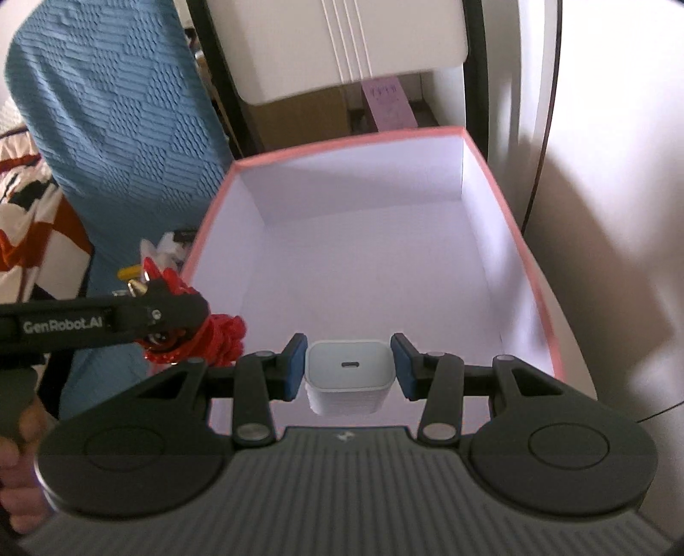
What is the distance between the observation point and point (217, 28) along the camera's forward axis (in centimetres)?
27.0

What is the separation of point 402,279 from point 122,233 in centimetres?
48.5

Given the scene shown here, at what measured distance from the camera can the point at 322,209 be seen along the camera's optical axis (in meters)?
0.427

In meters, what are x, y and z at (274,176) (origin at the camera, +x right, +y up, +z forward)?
(-0.090, 0.116, 0.382)

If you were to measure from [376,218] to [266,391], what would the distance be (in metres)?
0.360

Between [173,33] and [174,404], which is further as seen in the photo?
[173,33]

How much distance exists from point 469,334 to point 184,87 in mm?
428

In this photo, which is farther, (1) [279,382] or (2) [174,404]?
(1) [279,382]

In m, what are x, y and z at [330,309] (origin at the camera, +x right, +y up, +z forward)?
(-0.017, -0.045, 0.346)

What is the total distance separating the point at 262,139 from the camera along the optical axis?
0.392 m

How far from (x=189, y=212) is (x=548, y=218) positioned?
54.1 centimetres

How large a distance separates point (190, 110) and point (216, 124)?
0.042m

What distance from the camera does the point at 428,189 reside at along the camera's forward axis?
39.9 cm

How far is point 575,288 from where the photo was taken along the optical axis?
35.2 cm

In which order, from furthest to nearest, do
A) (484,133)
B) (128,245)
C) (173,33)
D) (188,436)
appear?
(128,245), (484,133), (173,33), (188,436)

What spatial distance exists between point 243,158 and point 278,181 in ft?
0.206

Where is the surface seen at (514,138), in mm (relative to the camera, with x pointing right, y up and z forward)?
(254, 196, 403)

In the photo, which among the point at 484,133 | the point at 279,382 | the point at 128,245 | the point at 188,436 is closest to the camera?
the point at 188,436

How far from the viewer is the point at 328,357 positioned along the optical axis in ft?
0.397

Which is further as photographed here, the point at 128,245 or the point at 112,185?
the point at 128,245

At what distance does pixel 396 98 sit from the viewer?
109.9 cm

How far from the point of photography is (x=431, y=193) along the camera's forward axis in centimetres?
40.4

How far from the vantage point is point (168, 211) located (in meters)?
0.446
